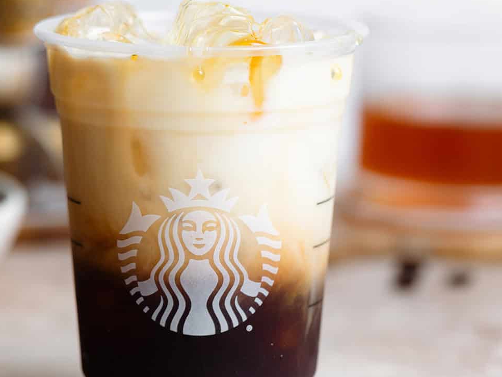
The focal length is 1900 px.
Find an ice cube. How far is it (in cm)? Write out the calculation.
Position in the image: (105, 23)
Endpoints: (60, 23), (144, 24)
Apparent size = √((144 - 60)² + (24 - 23)²) = 84 px
True size ≈ 2.6 cm
Depth = focal length × true size / apparent size = 1900 × 2.6 / 84 = 58.8 cm
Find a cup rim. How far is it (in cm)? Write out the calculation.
Position in the image: (306, 50)
Endpoints: (40, 38), (362, 41)
Apparent size = √((362 - 40)² + (41 - 38)²) = 322 px
True size ≈ 9.7 cm
Depth = focal length × true size / apparent size = 1900 × 9.7 / 322 = 57.2 cm
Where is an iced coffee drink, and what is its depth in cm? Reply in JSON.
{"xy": [198, 212], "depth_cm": 56.7}
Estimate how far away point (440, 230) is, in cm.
84.7
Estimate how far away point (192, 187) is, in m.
0.567
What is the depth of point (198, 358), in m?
0.577
